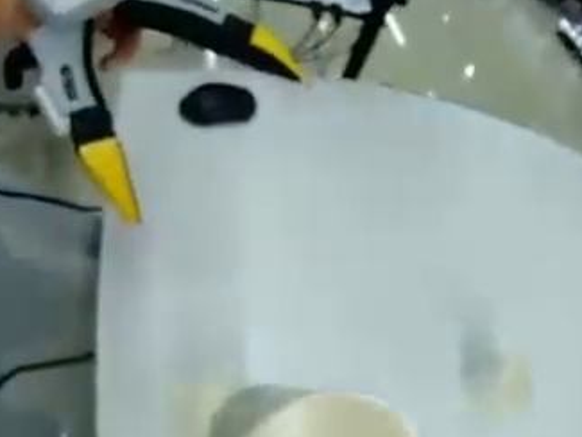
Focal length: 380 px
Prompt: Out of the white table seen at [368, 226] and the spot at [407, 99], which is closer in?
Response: The white table seen at [368, 226].

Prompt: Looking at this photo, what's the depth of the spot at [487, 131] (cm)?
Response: 63.5 cm.

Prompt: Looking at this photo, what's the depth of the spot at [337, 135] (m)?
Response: 0.526 m.

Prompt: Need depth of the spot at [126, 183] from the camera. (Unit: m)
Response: 0.185 m.

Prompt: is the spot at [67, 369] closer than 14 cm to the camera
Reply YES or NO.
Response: NO.

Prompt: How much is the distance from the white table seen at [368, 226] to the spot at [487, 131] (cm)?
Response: 36.9 cm.

